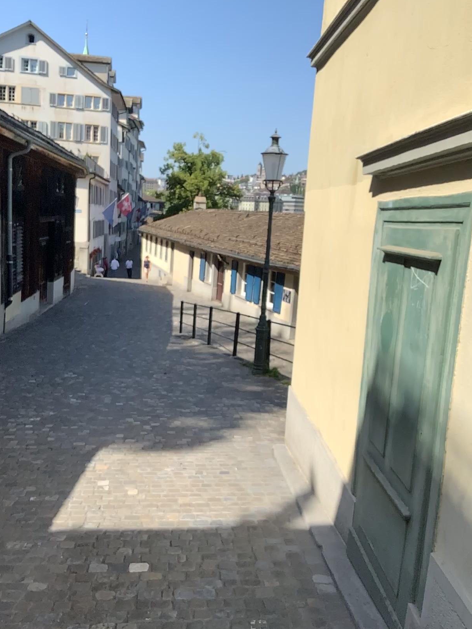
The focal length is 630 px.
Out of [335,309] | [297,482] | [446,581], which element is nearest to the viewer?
[446,581]

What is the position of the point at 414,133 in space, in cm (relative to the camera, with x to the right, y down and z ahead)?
(77, -78, 273)

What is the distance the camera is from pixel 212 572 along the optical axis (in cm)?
332

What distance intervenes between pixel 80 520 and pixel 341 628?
191 centimetres

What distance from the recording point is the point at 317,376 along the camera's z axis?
467 centimetres

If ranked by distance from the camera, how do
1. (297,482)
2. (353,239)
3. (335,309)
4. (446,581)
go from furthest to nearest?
(297,482) > (335,309) > (353,239) > (446,581)

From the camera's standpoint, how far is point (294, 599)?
3.04m

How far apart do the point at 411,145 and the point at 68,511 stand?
308cm

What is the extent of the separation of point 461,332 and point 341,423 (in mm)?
1922

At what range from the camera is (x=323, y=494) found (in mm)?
4218

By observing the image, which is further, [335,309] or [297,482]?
[297,482]

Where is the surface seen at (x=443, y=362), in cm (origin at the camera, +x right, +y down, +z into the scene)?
(77, 18, 234)

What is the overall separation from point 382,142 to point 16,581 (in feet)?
9.56

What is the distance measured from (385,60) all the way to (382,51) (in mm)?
121

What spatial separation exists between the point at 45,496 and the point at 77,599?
4.91 feet

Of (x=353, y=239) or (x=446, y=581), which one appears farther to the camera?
(x=353, y=239)

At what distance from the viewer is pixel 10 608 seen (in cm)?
287

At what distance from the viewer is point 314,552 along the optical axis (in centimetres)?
360

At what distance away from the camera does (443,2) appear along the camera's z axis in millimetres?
2598

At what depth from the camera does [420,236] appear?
2672 mm

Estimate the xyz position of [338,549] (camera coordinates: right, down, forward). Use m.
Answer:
(0.59, 1.36, 3.61)

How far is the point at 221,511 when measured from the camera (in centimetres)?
423
